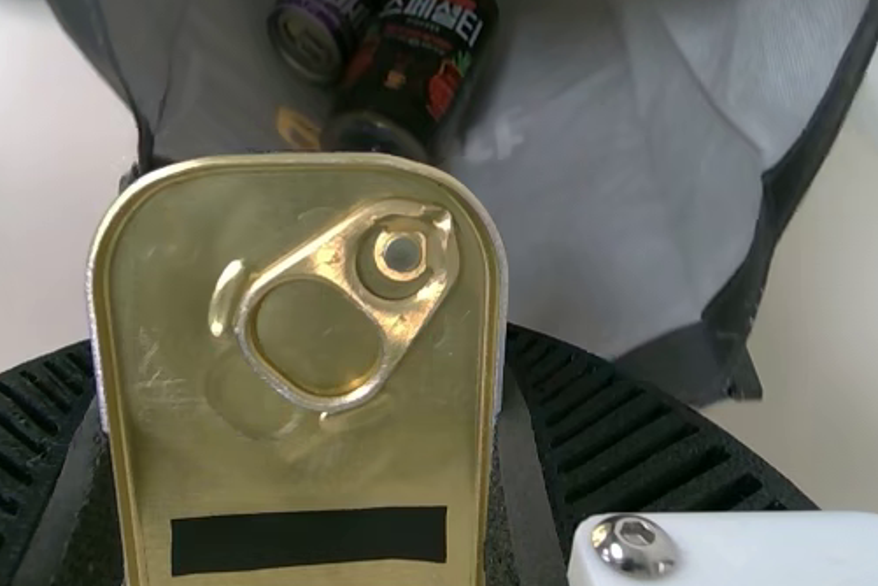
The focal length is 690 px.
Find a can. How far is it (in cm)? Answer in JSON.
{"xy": [298, 323], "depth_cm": 9.0}
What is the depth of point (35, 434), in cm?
8.7
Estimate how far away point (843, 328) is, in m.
0.34
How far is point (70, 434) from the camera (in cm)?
8.8
